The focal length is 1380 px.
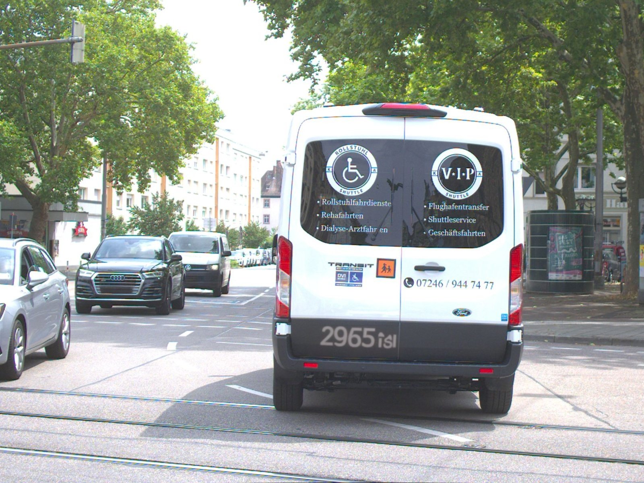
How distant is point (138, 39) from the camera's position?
2646 inches

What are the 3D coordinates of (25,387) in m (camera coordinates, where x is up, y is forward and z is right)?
(-1.42, 13.58, -2.91)

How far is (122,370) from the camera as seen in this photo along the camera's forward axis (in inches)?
608

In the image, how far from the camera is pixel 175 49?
2677 inches

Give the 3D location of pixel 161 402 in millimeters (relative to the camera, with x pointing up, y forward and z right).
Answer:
(-1433, 12377, -1440)

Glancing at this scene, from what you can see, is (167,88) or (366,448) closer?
(366,448)

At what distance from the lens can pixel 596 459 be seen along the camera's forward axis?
9.42 metres

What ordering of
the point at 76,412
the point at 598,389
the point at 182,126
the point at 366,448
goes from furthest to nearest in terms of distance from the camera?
the point at 182,126 → the point at 598,389 → the point at 76,412 → the point at 366,448

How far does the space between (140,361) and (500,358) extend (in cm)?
741

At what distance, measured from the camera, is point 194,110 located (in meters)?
68.1

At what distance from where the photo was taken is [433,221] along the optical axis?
405 inches

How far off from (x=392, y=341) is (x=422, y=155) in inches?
55.2

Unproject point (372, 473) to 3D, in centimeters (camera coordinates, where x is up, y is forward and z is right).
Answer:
(-145, 870, 32)

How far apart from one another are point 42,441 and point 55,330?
18.1 feet

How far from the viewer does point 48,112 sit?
68.6 m

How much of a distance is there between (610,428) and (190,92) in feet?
199

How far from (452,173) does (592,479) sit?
278 centimetres

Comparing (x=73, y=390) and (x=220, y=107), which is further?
(x=220, y=107)

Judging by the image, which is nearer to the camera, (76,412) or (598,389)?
(76,412)

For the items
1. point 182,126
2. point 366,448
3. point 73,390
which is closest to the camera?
point 366,448

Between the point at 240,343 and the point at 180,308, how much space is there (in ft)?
27.4

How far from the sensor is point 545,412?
12136 millimetres

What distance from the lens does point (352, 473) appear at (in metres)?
8.67
